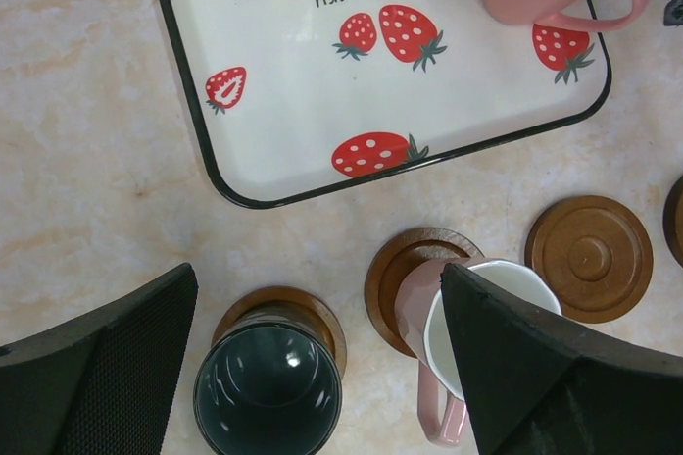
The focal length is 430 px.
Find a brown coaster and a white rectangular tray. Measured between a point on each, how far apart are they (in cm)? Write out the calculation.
Brown coaster: at (587, 246), depth ≈ 36.5 cm
White rectangular tray: at (356, 82), depth ≈ 36.1 cm
Gap across the image ≈ 24.5 cm
Depth gap = 36.5 - 36.1 = 0.4 cm
Distance = sqrt(gap across the image^2 + depth gap^2) = sqrt(24.5^2 + 0.4^2) = 24.5 cm
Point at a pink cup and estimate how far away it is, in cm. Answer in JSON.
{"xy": [520, 4], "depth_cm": 34.1}
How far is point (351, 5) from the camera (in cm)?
36.4
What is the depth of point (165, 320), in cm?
11.8
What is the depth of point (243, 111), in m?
0.353
